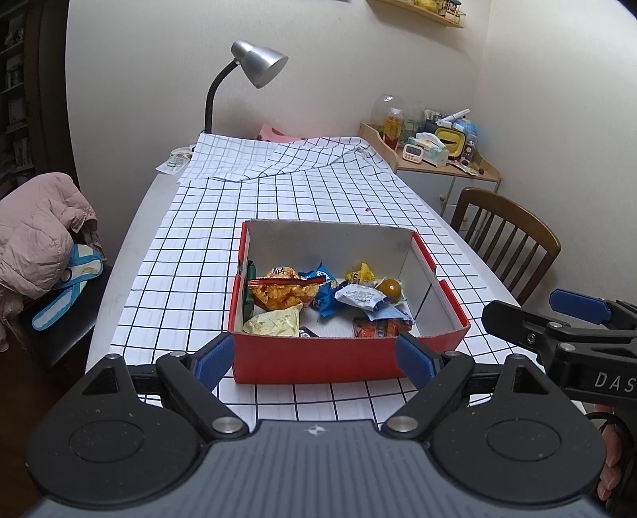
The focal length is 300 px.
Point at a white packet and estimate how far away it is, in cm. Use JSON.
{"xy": [359, 295], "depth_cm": 42.8}
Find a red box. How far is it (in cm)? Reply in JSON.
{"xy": [394, 252], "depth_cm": 50.3}
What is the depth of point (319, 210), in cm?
71.3
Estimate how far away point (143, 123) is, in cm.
93.5
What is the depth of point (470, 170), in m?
1.138
